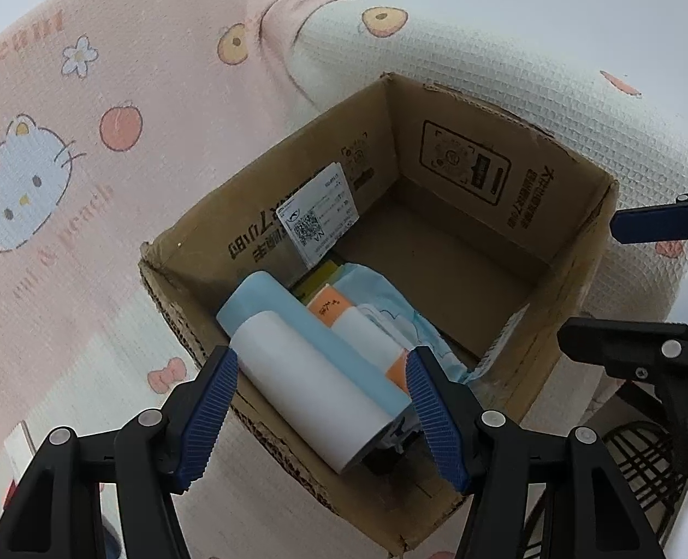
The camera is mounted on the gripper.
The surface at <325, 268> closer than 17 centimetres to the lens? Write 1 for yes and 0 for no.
0
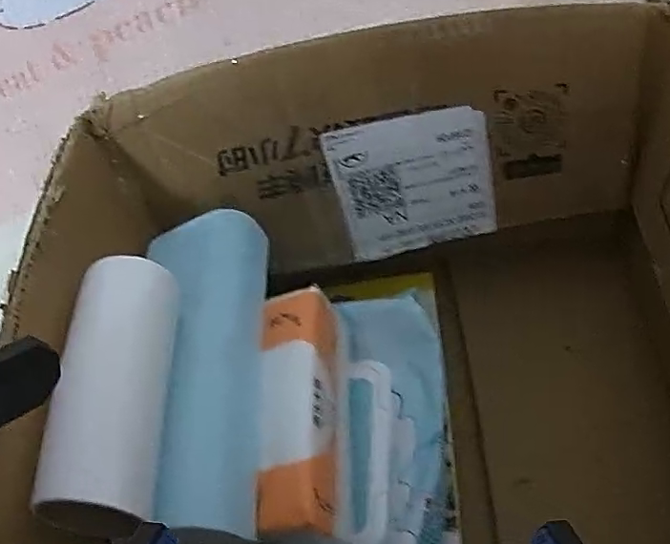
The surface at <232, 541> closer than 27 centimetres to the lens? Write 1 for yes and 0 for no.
1
